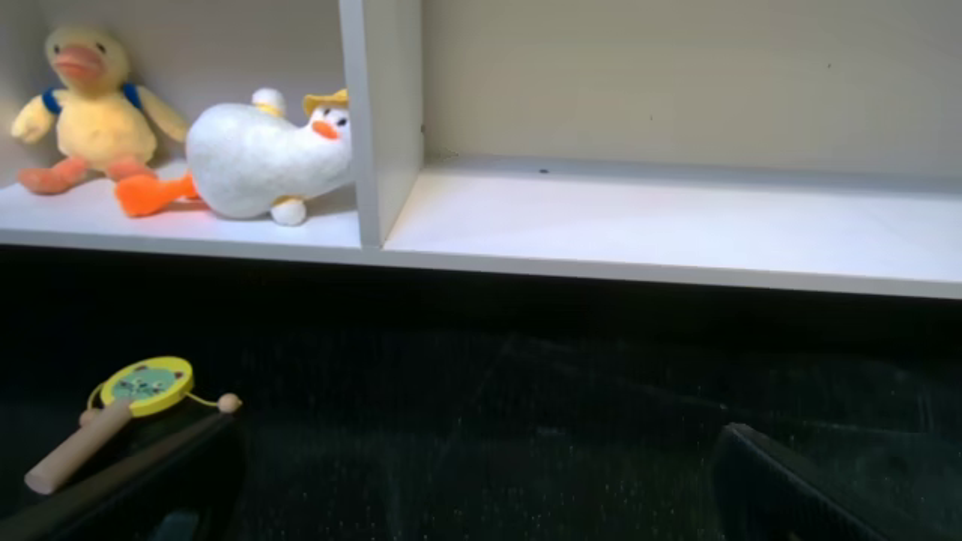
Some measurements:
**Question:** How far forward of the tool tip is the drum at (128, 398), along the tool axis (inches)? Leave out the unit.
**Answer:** 5.8

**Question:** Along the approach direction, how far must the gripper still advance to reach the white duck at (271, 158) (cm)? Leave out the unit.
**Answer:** 23.5

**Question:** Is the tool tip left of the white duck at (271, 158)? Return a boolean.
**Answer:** False

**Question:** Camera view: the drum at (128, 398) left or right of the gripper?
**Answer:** left

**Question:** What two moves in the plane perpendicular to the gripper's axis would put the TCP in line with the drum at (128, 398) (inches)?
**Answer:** left: 8.4 / down: 5.2

